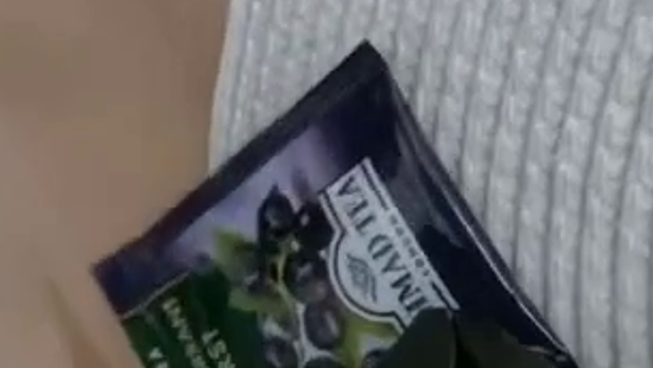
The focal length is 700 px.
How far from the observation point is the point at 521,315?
9.3cm

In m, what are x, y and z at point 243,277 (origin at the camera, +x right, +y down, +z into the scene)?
(-0.014, 0.016, 0.121)

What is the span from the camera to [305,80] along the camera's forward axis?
0.386 ft

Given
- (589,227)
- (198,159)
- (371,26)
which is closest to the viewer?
(589,227)

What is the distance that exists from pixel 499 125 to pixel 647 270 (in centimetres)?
2.8

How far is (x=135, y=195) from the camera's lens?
14.4cm

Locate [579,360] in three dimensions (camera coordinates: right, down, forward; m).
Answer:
(0.035, 0.024, 0.090)

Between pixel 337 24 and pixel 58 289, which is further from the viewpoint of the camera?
pixel 58 289

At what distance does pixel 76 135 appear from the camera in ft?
0.511

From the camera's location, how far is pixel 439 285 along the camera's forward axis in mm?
101

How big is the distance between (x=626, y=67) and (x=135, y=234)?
9.9 centimetres

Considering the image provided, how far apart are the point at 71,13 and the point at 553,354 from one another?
0.124m

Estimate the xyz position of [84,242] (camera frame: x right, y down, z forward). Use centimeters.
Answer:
(-5.2, 1.3, 15.4)

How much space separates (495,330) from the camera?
9.1 cm

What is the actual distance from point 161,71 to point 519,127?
75mm

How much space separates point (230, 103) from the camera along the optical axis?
0.127 meters

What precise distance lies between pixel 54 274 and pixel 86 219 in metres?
0.018

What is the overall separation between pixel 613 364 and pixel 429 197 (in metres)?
0.035

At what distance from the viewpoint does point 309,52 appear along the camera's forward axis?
11.7 centimetres

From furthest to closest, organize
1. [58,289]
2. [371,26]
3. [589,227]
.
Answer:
1. [58,289]
2. [371,26]
3. [589,227]

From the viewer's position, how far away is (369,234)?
0.107 m

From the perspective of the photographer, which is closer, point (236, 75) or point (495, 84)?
point (495, 84)

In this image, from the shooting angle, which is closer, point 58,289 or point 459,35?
point 459,35
